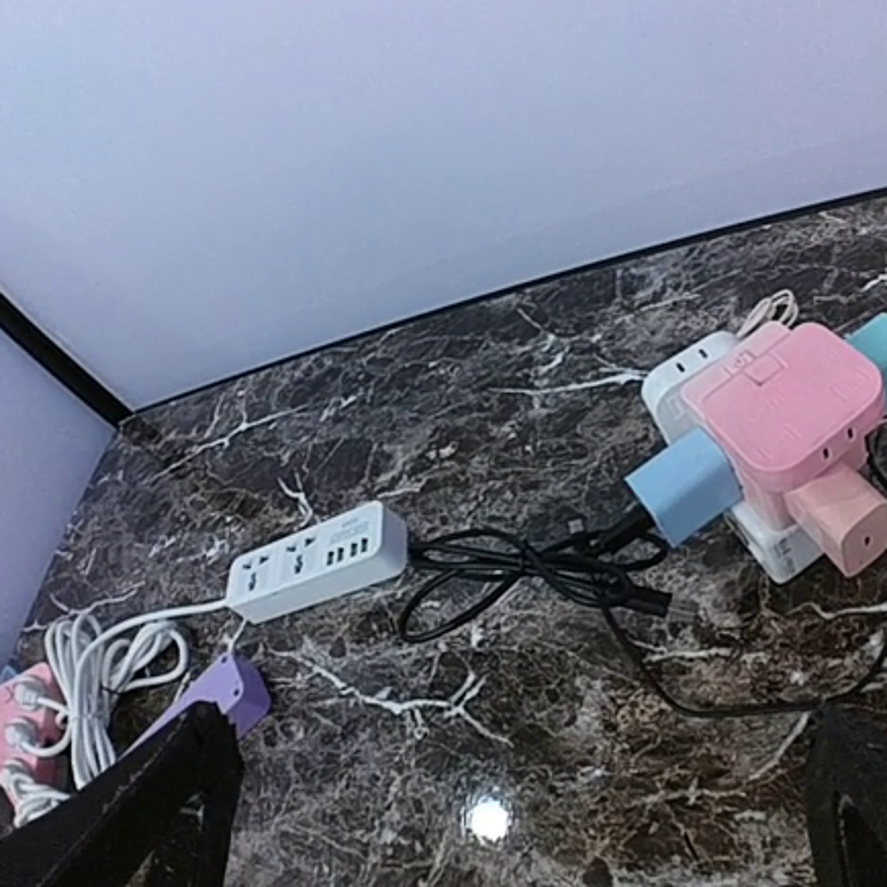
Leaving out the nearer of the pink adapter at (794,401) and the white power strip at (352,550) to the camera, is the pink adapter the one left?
No
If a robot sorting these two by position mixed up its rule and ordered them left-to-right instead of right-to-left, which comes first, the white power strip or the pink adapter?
The white power strip
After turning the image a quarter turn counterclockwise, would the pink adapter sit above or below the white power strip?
Above
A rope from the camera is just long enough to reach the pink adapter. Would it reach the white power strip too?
No
